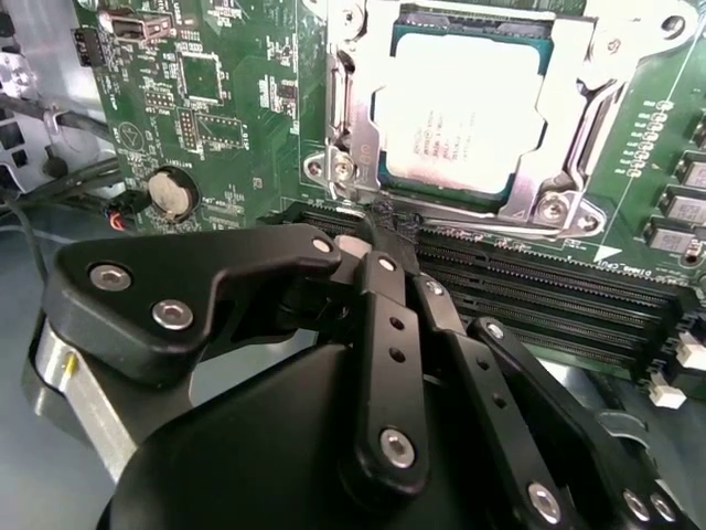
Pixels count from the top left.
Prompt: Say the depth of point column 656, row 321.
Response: about 0.144 meters

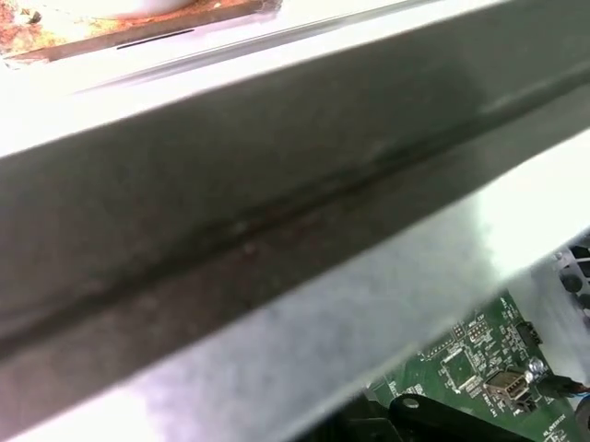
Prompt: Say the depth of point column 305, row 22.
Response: about 0.230 meters

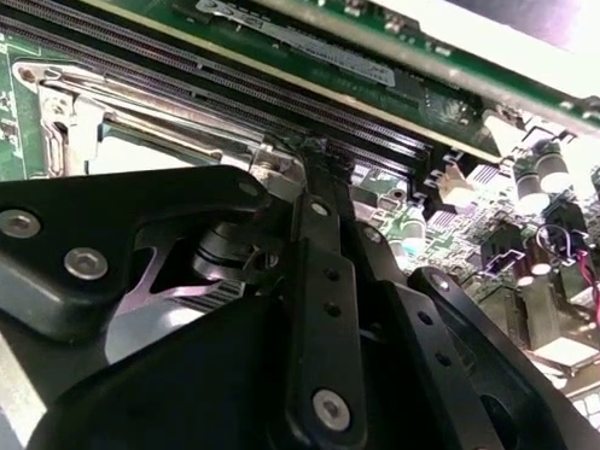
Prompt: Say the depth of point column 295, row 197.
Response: about 0.130 meters

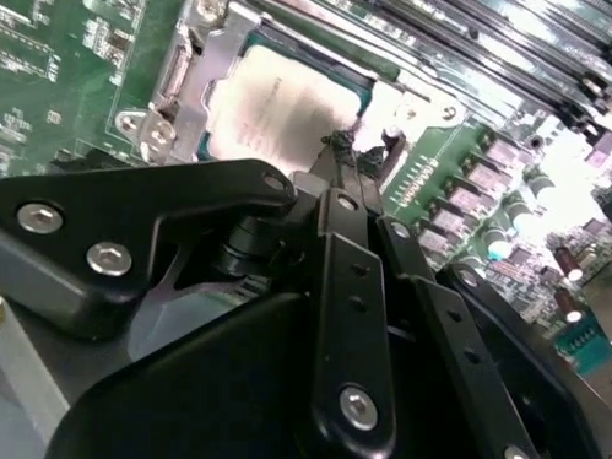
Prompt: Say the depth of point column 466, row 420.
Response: about 0.071 meters

